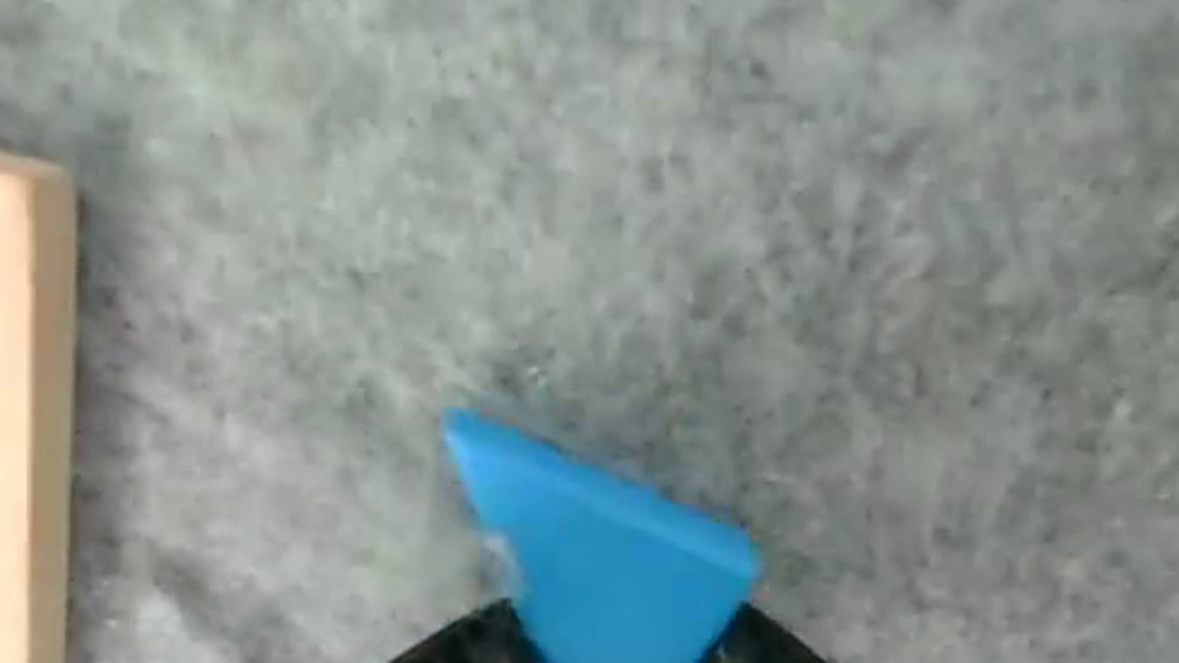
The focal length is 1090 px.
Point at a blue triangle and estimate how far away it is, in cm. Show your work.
Pixel: (601, 575)
Edge pixels: (520, 613), (726, 526)
Apparent size = sqrt((726 - 520)^2 + (613 - 526)^2) = 224 px
Actual size ≈ 2.3 cm
Distance = focal length * actual size / apparent size = 1090 * 2.3 / 224 = 11.2 cm
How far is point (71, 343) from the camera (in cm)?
10.6
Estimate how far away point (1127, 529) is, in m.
0.12
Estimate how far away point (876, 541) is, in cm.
11.7
